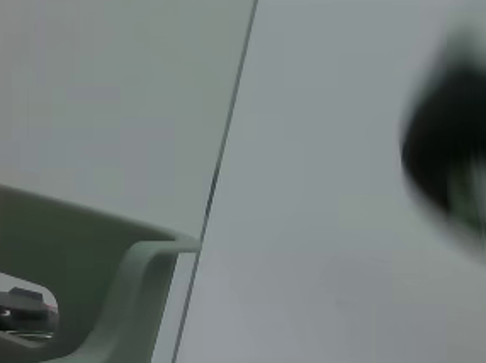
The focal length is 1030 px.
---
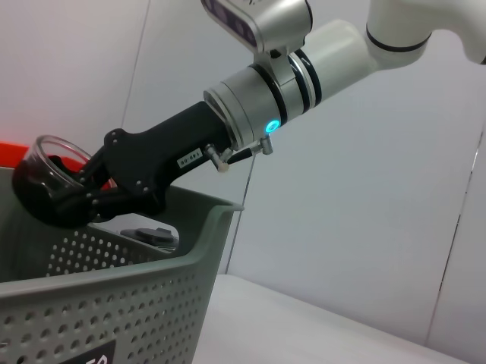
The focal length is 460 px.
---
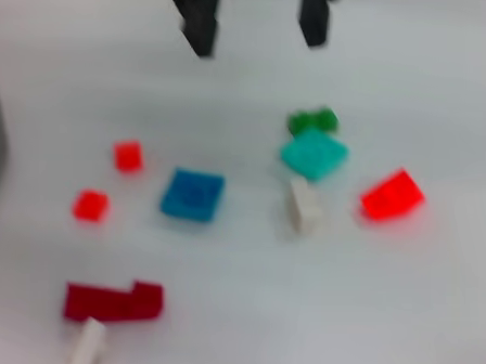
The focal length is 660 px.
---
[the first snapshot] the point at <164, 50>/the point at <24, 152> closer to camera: the point at <24, 152>
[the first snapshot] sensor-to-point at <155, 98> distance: 814 mm
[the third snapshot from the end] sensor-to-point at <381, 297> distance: 887 mm
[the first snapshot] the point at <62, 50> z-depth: 691 mm
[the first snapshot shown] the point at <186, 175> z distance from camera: 885 mm
